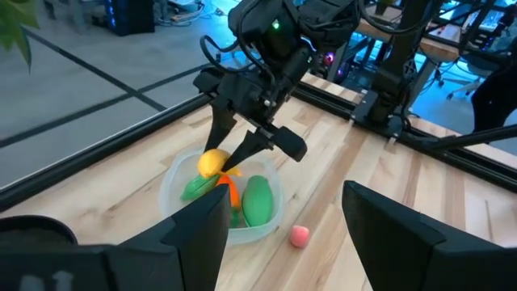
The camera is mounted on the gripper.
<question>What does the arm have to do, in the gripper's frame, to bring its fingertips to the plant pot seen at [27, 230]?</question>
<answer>236 millimeters to the left, 105 millimeters down and 112 millimeters forward in the hand's frame.</answer>
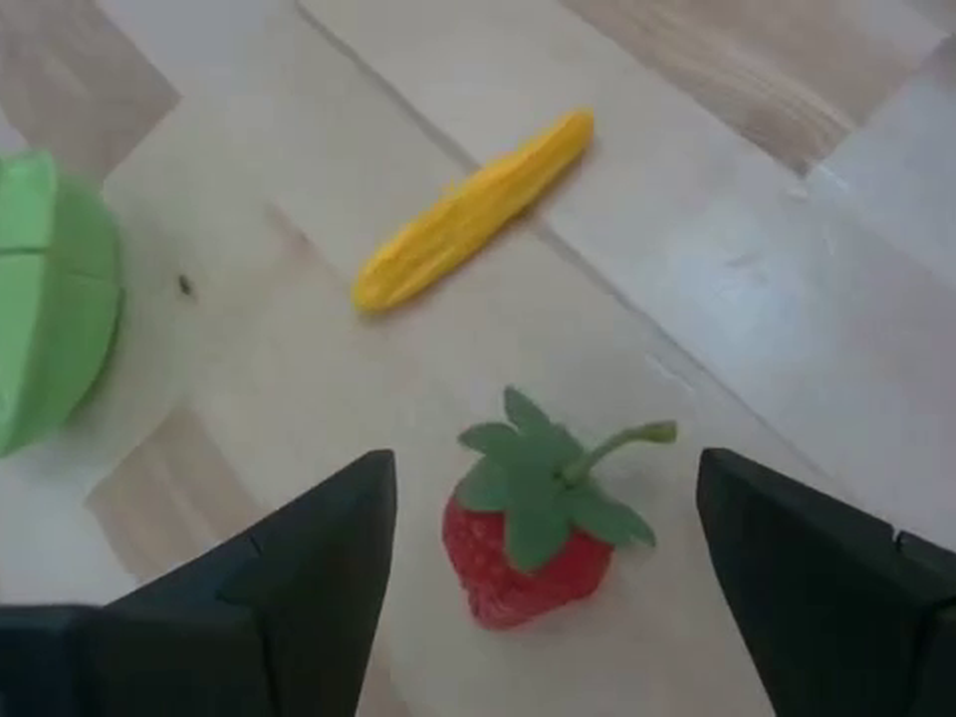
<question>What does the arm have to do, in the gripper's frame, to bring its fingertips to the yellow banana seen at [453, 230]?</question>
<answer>19 millimeters to the left, 32 millimeters up and 55 millimeters forward in the hand's frame.</answer>
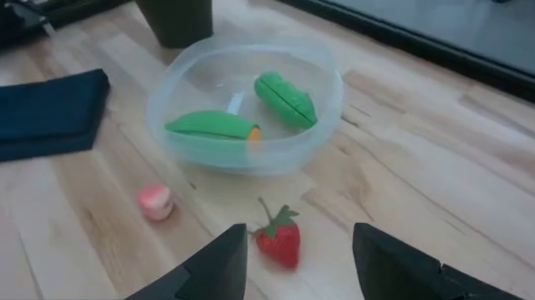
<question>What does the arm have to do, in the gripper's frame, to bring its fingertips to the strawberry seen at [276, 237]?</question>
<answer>6 millimeters to the left, 59 millimeters down and 97 millimeters forward in the hand's frame.</answer>
